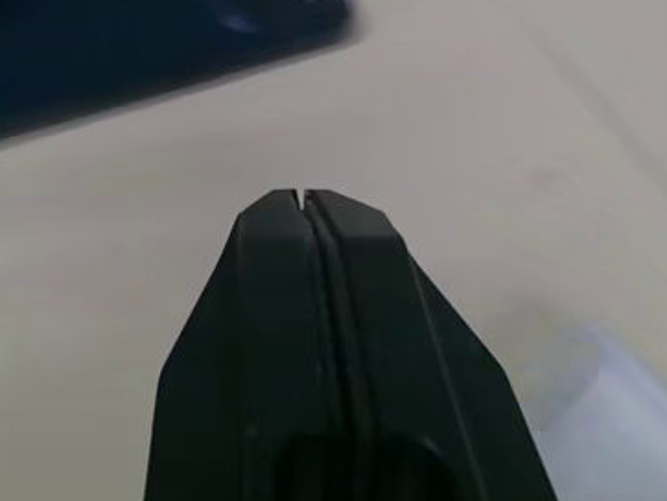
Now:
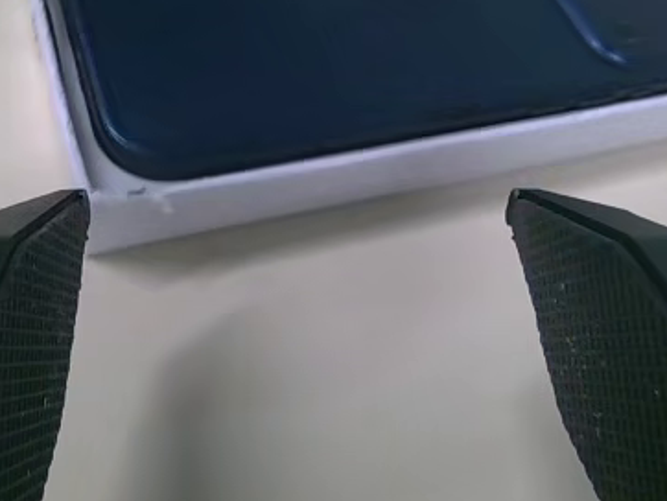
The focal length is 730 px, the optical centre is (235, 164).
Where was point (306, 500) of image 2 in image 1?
out of view
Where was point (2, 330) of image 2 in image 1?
on the gripper
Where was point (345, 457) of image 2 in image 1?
out of view
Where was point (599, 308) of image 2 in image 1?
on the gripper
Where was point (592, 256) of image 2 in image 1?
on the gripper
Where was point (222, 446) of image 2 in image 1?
out of view
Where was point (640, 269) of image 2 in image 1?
on the gripper
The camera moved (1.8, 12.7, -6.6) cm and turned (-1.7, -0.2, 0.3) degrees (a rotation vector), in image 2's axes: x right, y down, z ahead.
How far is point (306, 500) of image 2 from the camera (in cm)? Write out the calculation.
Match in image 1: out of view, so can't triangulate
Depth by eye ≈ 12.7 cm
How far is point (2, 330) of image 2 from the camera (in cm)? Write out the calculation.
Match in image 1: it moves with the camera, so can't triangulate
Depth by eye ≈ 6.9 cm
